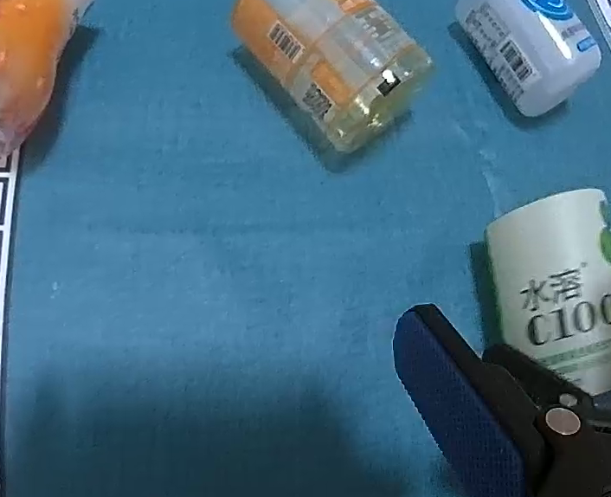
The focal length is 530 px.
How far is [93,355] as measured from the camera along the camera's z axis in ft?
0.637

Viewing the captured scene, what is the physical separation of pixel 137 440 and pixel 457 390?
0.453 feet

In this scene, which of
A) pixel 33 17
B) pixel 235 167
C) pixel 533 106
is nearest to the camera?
pixel 33 17

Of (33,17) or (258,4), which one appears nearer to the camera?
(33,17)

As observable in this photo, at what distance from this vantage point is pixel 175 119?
0.755 ft

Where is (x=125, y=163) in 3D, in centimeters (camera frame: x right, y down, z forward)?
(-7.7, -3.6, 21.8)

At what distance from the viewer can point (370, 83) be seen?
19.9cm

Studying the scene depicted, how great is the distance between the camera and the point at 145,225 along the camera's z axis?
0.701ft

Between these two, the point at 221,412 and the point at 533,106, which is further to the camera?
the point at 533,106

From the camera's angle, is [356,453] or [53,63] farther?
[356,453]

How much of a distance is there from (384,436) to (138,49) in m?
0.211

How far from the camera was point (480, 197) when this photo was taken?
26.2 cm

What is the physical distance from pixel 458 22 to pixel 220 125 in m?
0.168

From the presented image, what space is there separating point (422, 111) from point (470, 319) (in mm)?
107

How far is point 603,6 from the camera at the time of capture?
1.161 ft

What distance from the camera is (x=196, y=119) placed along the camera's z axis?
0.764ft

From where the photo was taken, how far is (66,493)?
0.176 meters

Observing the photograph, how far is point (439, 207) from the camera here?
254 mm

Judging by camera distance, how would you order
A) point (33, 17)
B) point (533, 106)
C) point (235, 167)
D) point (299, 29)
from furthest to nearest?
point (533, 106)
point (235, 167)
point (299, 29)
point (33, 17)

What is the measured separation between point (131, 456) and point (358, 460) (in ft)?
0.297

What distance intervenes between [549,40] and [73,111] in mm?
238

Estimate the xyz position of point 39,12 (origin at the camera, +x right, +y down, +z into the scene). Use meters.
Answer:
(-0.103, -0.092, 0.176)

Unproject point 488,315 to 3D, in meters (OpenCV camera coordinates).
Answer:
(0.089, 0.034, 0.245)
